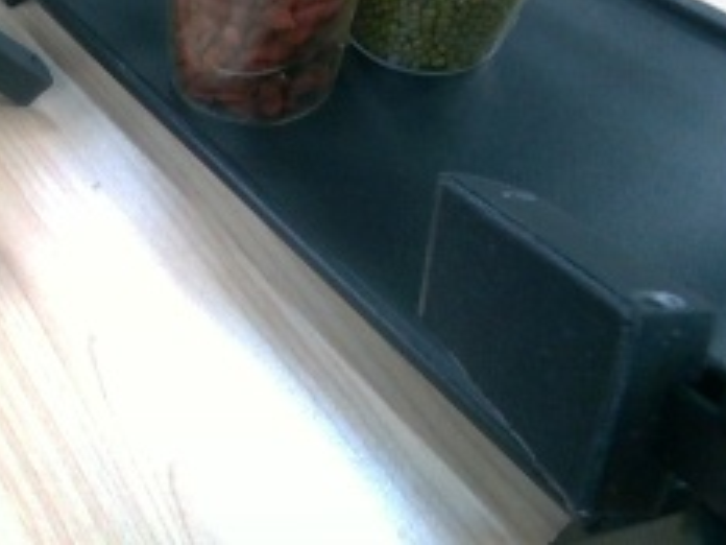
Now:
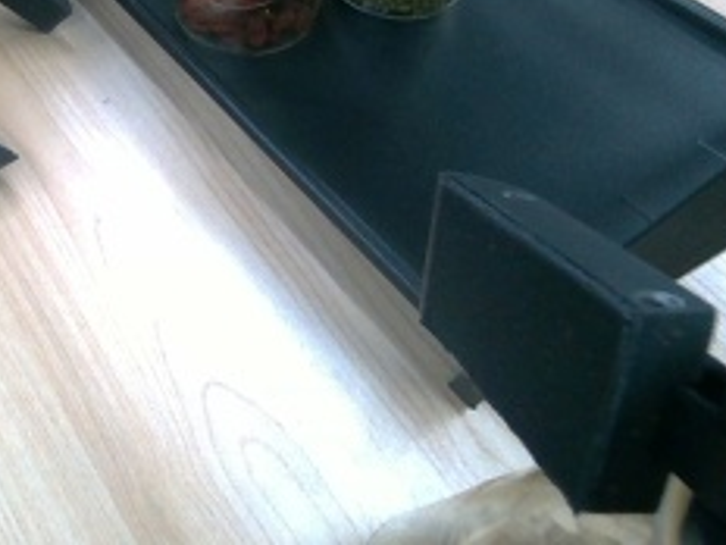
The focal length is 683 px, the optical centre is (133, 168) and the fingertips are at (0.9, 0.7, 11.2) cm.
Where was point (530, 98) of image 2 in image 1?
[597, 163]
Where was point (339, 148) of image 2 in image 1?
[378, 236]
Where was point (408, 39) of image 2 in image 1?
[444, 97]
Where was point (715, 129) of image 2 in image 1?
out of view
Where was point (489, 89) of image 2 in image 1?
[548, 154]
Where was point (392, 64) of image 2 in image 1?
[428, 128]
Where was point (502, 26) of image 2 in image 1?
[551, 77]
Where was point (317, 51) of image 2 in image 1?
[340, 117]
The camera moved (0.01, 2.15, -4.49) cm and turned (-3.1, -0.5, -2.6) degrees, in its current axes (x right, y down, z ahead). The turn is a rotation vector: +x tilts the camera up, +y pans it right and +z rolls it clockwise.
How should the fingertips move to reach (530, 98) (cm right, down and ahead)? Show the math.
Match in image 1: (597, 163)
Lens distortion: small
With the camera's turn undone = (597, 163) rotated by (3.1, 0.5, 2.6) degrees = (607, 147)
Disparity in x = 607 − 530 = 77 px
Pixels from centre = 607 − 133 = 474 px
Depth = (focal length × move right − pixels from centre × move ahead) / disparity = (683 × 0.01 − 474 × (-4.49)) / 77 = (6.83 − (-2128.26)) / 77 = 2135.09 / 77 = 27.7 cm
Right of the camera = (x − centre x) × depth / focal length = (530 − 133) × 27.7 / 683 = 16.1 cm
Down from the camera = (y − centre y) × depth / focal length = (98 − 168) × 27.7 / 683 = -2.8 cm
Offset = (right, down, depth) − fingertips = (16.1, -2.8, 27.7) − (0.9, 0.7, 11.2) = (15.2, -3.5, 16.5) cm
Between the fingers? no
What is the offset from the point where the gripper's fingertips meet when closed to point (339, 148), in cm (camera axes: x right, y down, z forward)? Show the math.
Match in image 1: (378, 236)
Lens distortion: small
With the camera's turn undone = (378, 236) rotated by (3.1, 0.5, 2.6) degrees = (381, 210)
Disparity in y = 210 − 148 = 62 px
Pixels from centre = 210 − 168 = 42 px
Depth = (focal length × move down − pixels from centre × move ahead) / disparity = (683 × 2.15 − 42 × (-4.49)) / 62 = (1468.45 − (-188.58)) / 62 = 1657.03 / 62 = 26.7 cm
Right of the camera = (x − centre x) × depth / focal length = (339 − 133) × 26.7 / 683 = 8.1 cm
Down from the camera = (y − centre y) × depth / focal length = (148 − 168) × 26.7 / 683 = -0.8 cm
Offset = (right, down, depth) − fingertips = (8.1, -0.8, 26.7) − (0.9, 0.7, 11.2) = (7.2, -1.5, 15.5) cm
Between the fingers? no
